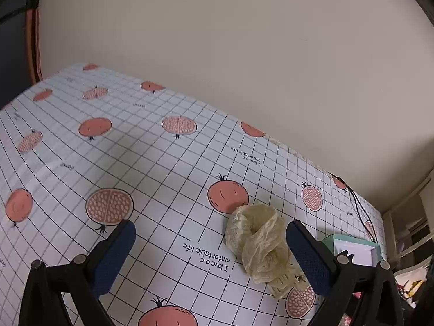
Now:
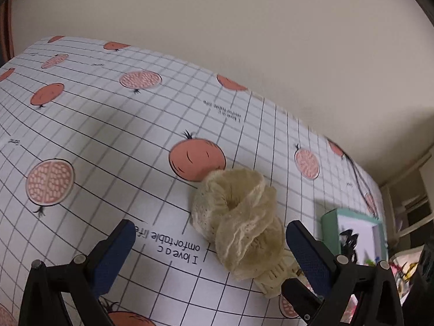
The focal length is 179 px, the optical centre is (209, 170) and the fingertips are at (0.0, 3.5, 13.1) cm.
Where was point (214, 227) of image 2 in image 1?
[241, 245]
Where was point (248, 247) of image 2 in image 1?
[264, 258]
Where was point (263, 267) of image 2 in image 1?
[274, 275]
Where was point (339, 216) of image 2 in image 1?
[338, 241]
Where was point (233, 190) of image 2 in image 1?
[254, 221]
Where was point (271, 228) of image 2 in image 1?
[280, 247]
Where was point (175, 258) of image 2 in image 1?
[212, 266]
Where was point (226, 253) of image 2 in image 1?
[249, 262]
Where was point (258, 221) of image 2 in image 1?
[271, 241]
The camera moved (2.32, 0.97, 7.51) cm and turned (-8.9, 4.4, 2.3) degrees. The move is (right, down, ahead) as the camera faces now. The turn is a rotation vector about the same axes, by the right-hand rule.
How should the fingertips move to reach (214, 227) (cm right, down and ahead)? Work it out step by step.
In image 1: (241, 245)
Lens distortion: too large to triangulate
Depth ≈ 15.9 cm
Right of the camera = (x - centre x) · depth / focal length = (214 - 209) · 15.9 / 179 = 0.4 cm
Down from the camera = (y - centre y) · depth / focal length = (227 - 170) · 15.9 / 179 = 5.1 cm
Offset = (right, down, depth) - fingertips = (0.4, 5.1, 15.9) - (0.0, 3.5, 13.1) = (0.4, 1.6, 2.8) cm
Between the fingers? no
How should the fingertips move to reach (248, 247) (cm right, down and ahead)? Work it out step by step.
In image 1: (264, 258)
Lens distortion: too large to triangulate
Depth ≈ 15.0 cm
Right of the camera ≈ 3.6 cm
Down from the camera ≈ 7.0 cm
Offset = (right, down, depth) - fingertips = (3.6, 7.0, 15.0) - (0.0, 3.5, 13.1) = (3.6, 3.5, 1.9) cm
Between the fingers? no
